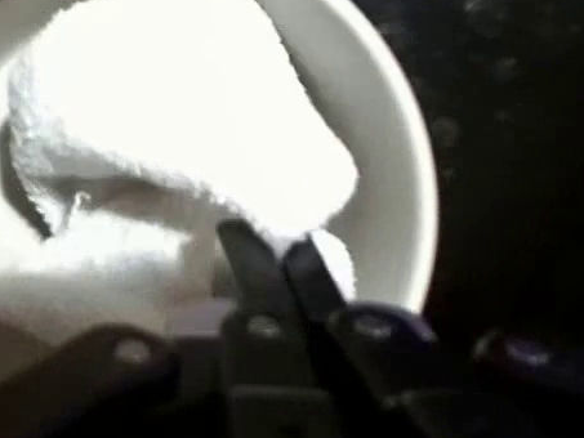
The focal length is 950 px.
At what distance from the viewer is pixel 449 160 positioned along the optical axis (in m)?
0.348

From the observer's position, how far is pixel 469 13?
34.0 cm

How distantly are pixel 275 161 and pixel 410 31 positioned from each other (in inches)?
7.22

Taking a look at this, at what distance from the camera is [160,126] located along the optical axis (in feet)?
0.553

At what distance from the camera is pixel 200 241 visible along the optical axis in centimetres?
17.3

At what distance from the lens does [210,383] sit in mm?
124

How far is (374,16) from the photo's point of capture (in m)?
0.333

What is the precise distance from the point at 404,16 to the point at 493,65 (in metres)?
0.035

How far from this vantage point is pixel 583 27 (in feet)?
1.147

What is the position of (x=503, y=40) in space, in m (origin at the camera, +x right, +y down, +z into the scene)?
(0.070, -0.061, 0.344)

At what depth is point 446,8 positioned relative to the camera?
1.109ft

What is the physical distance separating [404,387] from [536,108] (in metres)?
0.252

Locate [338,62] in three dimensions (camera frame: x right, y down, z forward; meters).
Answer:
(0.011, -0.041, 0.252)

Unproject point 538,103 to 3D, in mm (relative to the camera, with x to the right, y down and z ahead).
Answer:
(82, -40, 351)

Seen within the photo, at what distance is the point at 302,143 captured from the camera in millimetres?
170

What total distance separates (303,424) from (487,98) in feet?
0.854

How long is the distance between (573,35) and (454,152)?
0.184 ft
